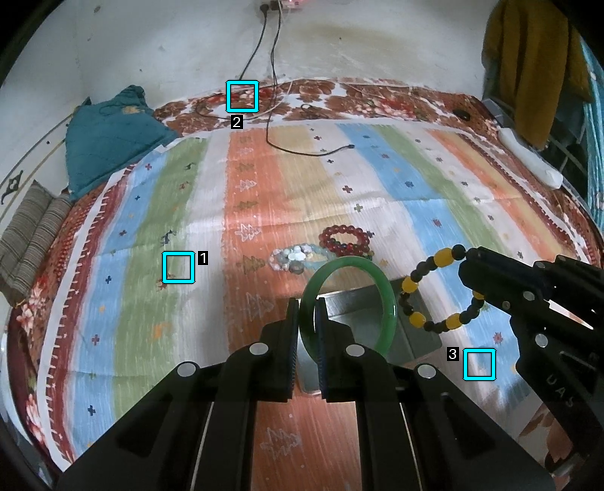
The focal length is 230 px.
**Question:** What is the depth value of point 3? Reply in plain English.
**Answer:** I'd say 0.214 m.

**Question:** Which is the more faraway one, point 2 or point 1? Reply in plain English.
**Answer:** The farther one is point 2.

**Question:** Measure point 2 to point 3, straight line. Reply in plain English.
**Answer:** Roughly 1.030 m.

